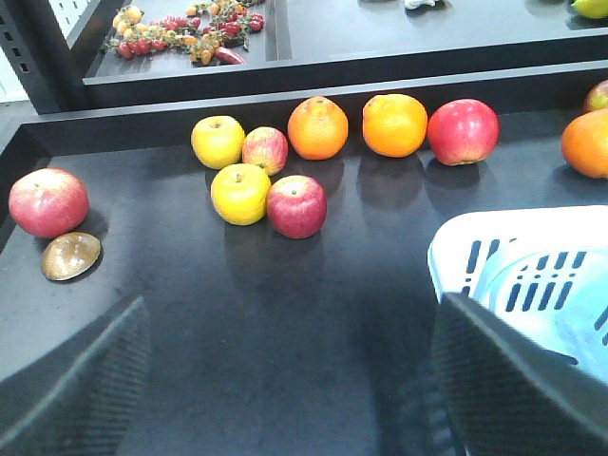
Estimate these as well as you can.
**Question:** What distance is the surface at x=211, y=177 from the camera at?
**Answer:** 72.0 centimeters.

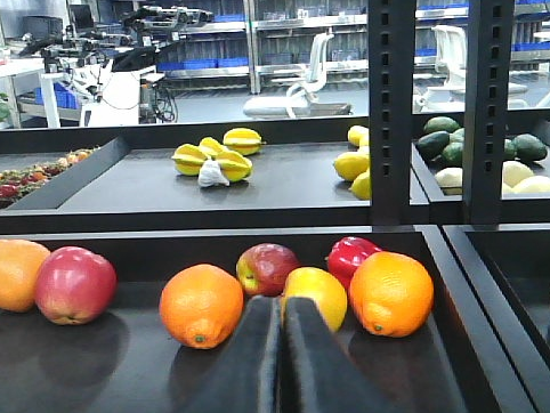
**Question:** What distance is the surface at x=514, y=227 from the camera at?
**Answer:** 75.2 centimeters.

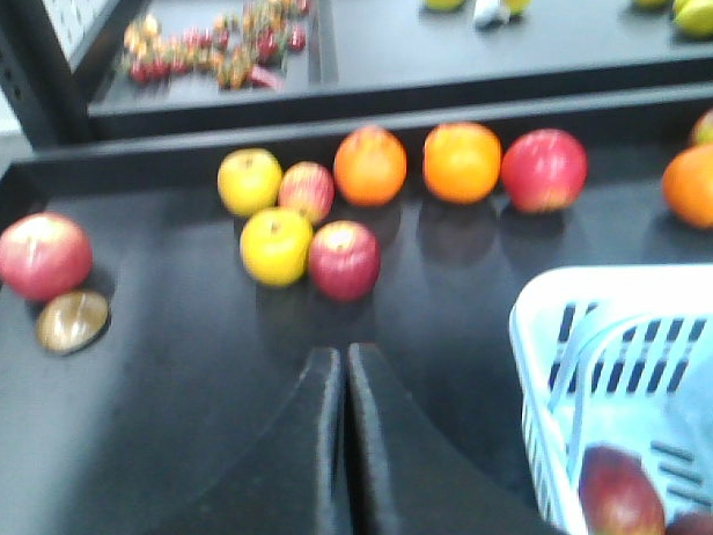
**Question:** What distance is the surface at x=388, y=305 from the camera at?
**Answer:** 61.5 centimeters.

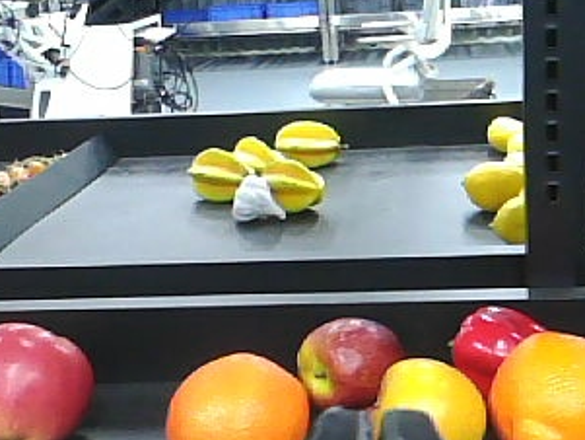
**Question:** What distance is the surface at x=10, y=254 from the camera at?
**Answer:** 119.5 centimeters.

